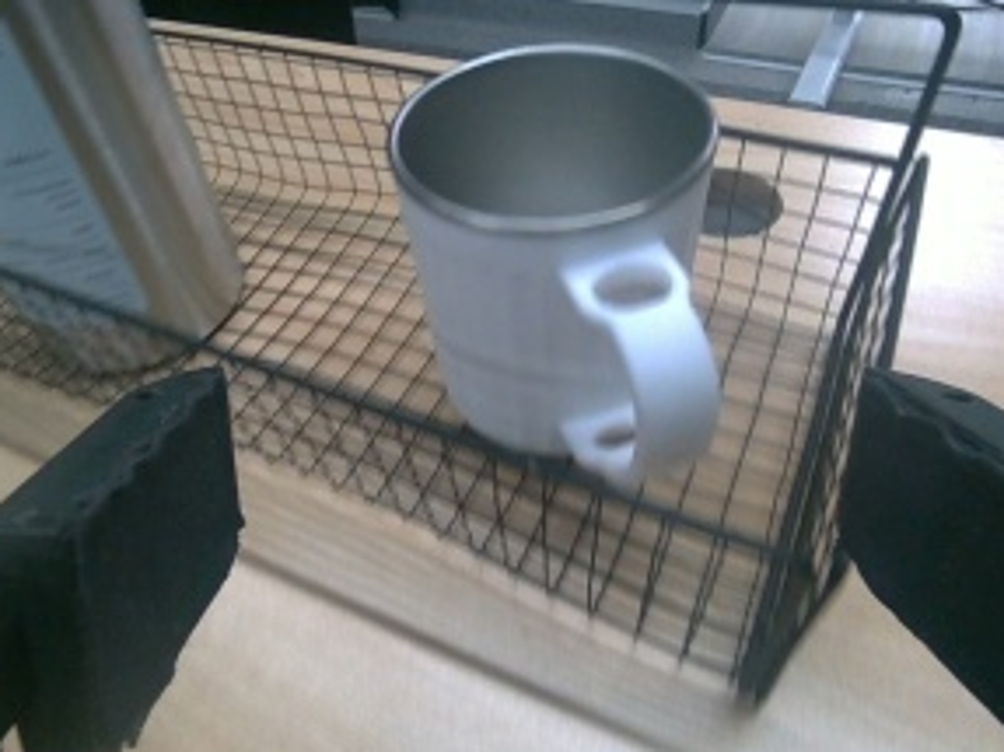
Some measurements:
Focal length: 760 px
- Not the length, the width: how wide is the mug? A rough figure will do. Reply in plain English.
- I'd say 7 centimeters.
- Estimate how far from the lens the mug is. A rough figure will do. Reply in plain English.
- Looks like 18 centimeters.
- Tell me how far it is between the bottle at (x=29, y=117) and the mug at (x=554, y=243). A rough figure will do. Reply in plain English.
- Roughly 16 centimeters.
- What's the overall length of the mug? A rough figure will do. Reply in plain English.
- Estimated 12 centimeters.
